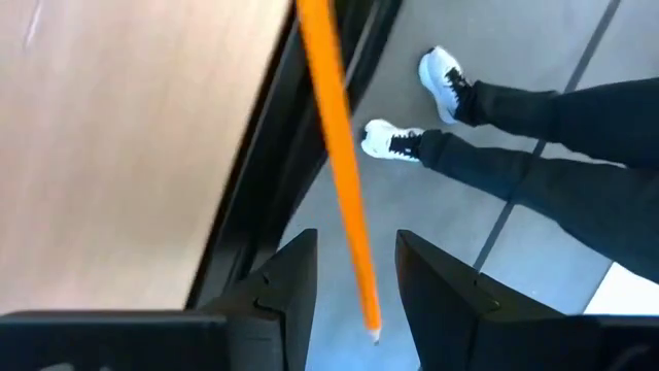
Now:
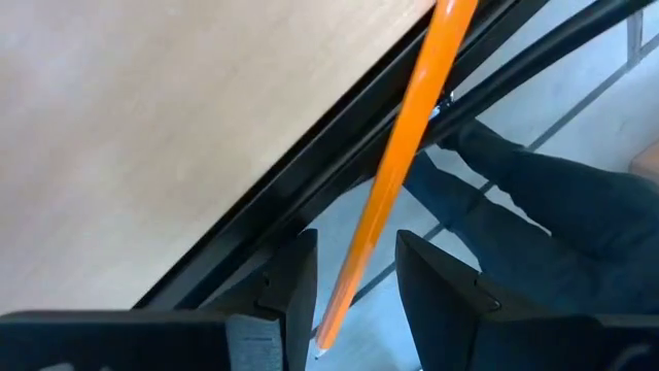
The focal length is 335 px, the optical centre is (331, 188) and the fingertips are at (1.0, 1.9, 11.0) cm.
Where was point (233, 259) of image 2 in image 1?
[249, 253]
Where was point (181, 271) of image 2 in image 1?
[209, 266]
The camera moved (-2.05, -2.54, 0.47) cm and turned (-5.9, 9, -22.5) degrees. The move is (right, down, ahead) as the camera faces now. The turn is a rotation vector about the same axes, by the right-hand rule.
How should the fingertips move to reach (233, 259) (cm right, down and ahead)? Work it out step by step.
In image 1: (249, 253)
Lens distortion: small
With the camera's turn undone = (249, 253) rotated by (5.9, -9, 22.5) degrees = (180, 173)
Parallax in y = 173 − 259 = -86 px
Pixels from centre = 173 − 188 = -15 px
Depth = (focal length × move down − pixels from centre × move ahead) / parallax = (335 × (-2.54) − (-15) × 0.47) / (-86) = (-850.9 − (-7.05)) / (-86) = -843.85 / (-86) = 9.8 cm
Right of the camera = (x − centre x) × depth / focal length = (233 − 331) × 9.8 / 335 = -2.9 cm
Down from the camera = (y − centre y) × depth / focal length = (259 − 188) × 9.8 / 335 = 2.1 cm
From the fingertips = (right, down, depth) − fingertips = (-2.9, 2.1, 9.8) − (1.0, 1.9, 11.0) = (-3.9, 0.2, -1.2) cm
Would closing now pinch that exact spot? maybe
